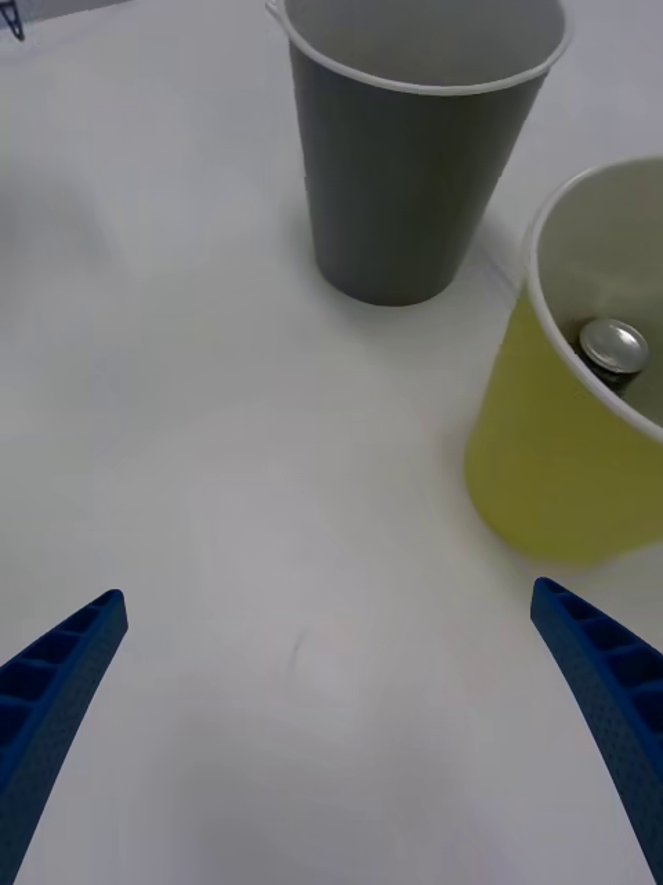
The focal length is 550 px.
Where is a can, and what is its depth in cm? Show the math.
Pixel: (612, 346)
Edges: (587, 323), (637, 374)
Apparent size = √((637 − 587)² + (374 − 323)²) = 71 px
Real size ≈ 5.2 cm
Distance = focal length × real size ÷ apparent size = 550 × 5.2 ÷ 71 = 40.3 cm
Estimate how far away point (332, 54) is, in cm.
43.9
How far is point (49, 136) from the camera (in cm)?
64.1
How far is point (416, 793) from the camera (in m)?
0.355
